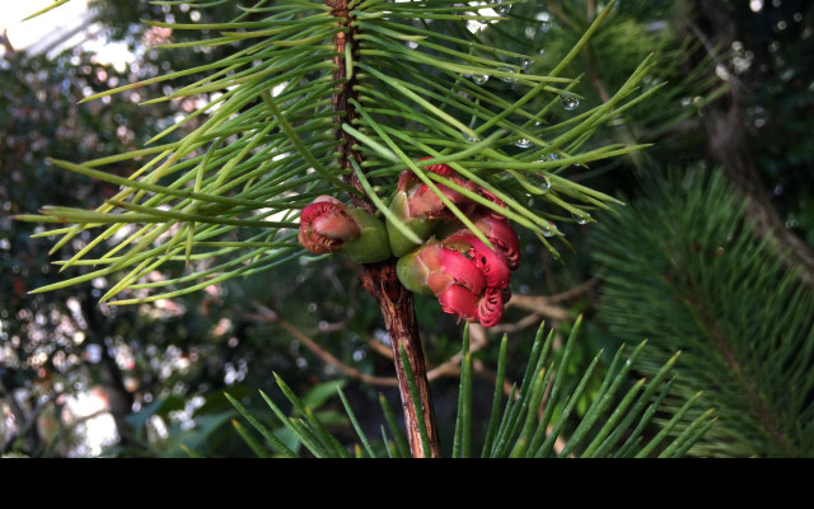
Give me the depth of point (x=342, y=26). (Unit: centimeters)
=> 16.5 cm.
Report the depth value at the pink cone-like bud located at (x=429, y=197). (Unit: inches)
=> 5.9 in.
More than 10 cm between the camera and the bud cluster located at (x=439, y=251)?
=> Yes.
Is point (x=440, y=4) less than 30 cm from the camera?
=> Yes.
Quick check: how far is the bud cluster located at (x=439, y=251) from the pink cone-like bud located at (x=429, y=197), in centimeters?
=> 0.8 cm.
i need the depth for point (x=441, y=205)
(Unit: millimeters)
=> 150 mm.
